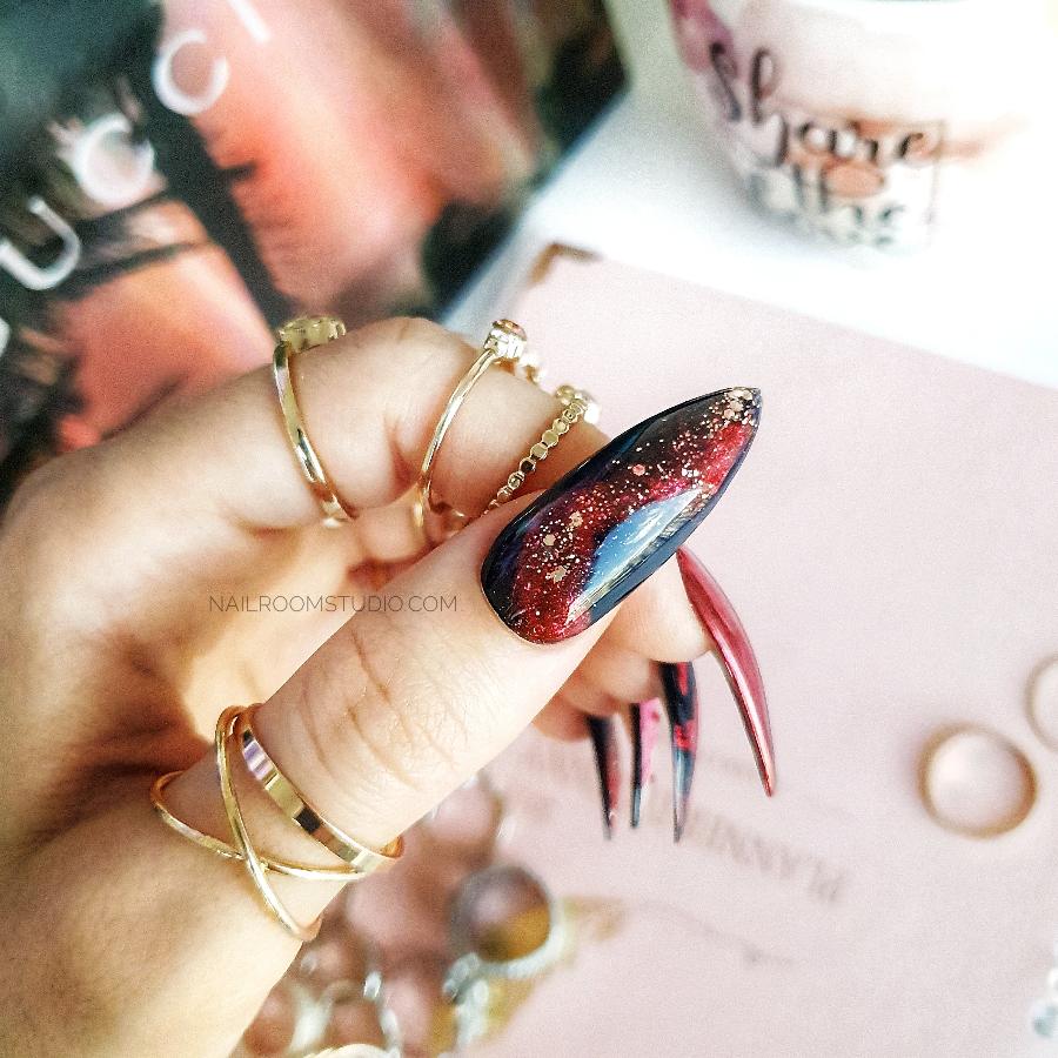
Q1. Figure out the length of the long stiletto nail @ (x=617, y=517). In millimeters, please.
A1. Approximately 33 mm.

Q2. Figure out the length of the stacked gold ring @ (x=490, y=355). In millimeters, please.
A2. Approximately 24 mm.

Q3. Figure out the length of the pink chrome nail @ (x=732, y=658). In millimeters, please.
A3. Approximately 29 mm.

Q4. Tell me which of the pink chrome nail @ (x=732, y=658) and the long stiletto nail @ (x=617, y=517) sits nearer to the lens.
A4. The long stiletto nail.

Q5. Tell me how wide the long stiletto nail @ (x=617, y=517) is. In millimeters, please.
A5. Approximately 12 mm.

